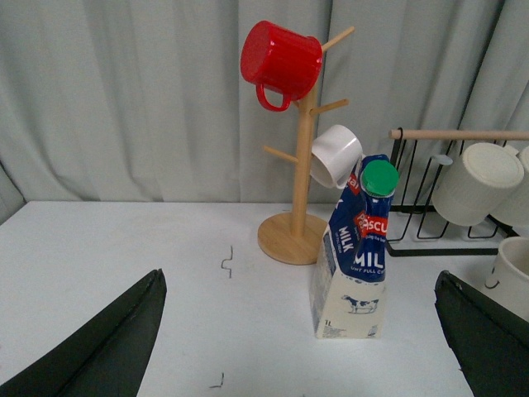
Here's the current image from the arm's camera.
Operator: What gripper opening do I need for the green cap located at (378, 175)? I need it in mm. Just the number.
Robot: 29
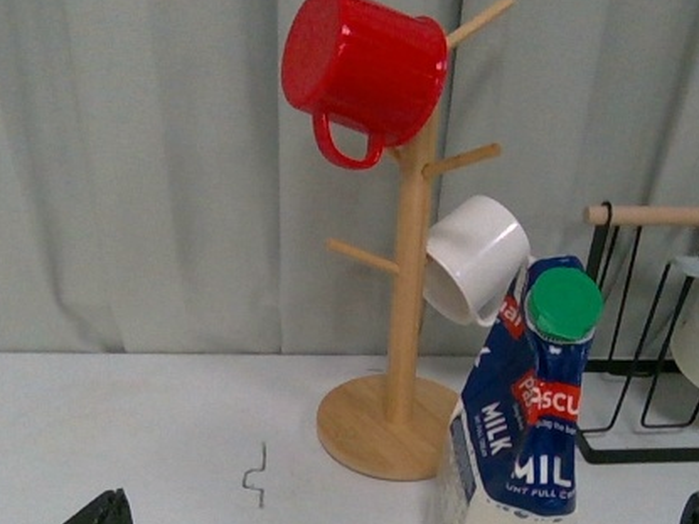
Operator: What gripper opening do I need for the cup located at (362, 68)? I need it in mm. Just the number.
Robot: 89
